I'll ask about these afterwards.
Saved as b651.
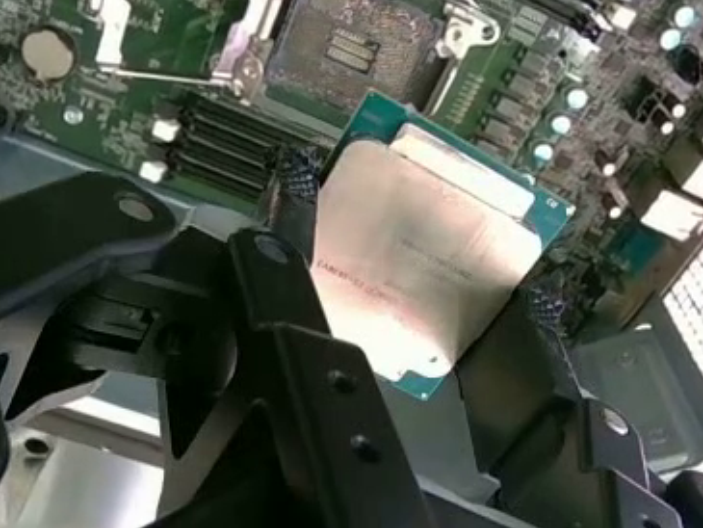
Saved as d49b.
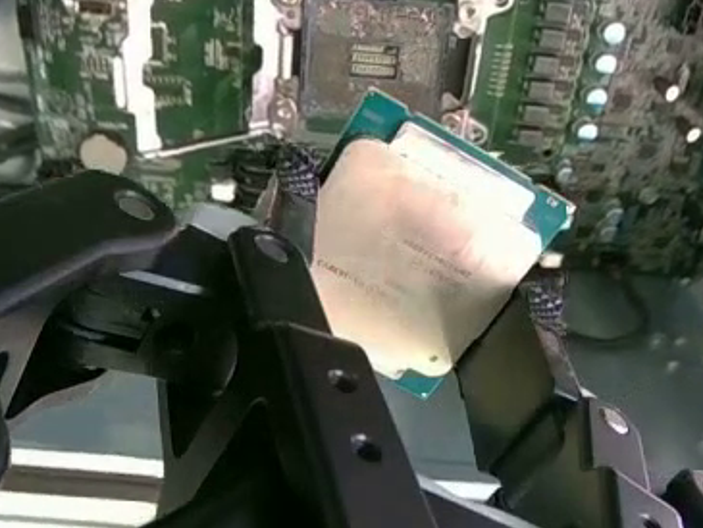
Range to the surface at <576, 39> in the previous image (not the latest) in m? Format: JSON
{"result_m": 0.312}
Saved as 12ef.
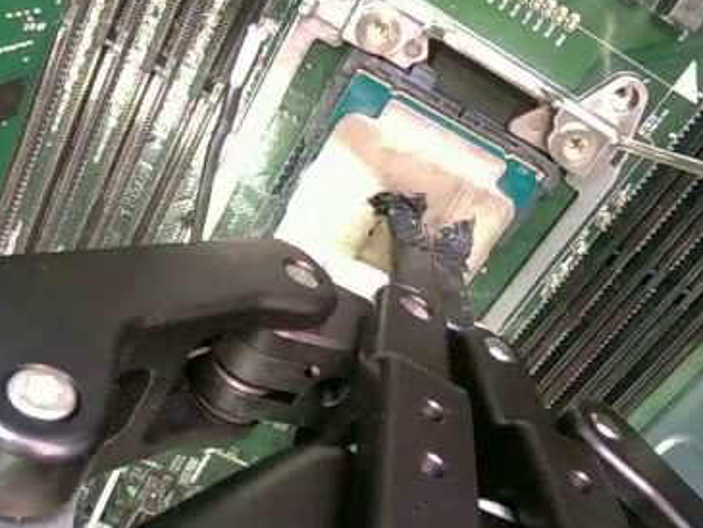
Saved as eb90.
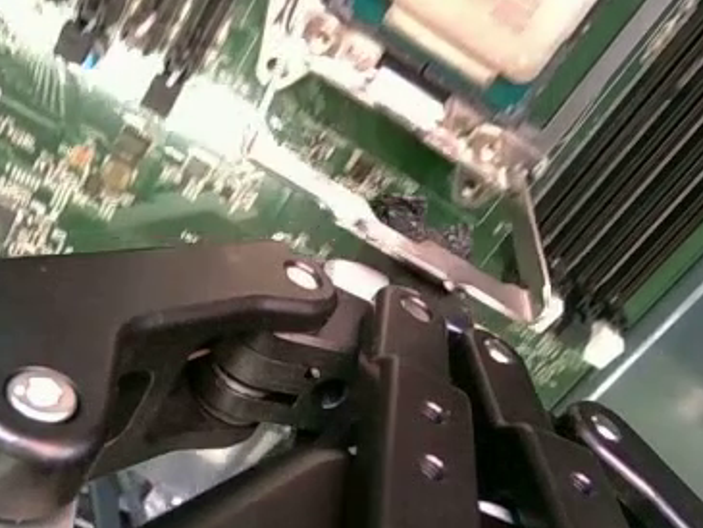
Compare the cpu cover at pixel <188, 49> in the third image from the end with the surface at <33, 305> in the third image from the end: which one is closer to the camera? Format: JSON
{"result": "surface at <33, 305> in the third image from the end"}
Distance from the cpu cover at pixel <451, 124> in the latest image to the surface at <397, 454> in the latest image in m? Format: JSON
{"result_m": 0.115}
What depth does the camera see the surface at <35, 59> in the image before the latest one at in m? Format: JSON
{"result_m": 0.146}
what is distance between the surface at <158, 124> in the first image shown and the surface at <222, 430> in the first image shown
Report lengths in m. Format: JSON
{"result_m": 0.243}
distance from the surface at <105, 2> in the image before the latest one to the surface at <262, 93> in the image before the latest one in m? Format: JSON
{"result_m": 0.034}
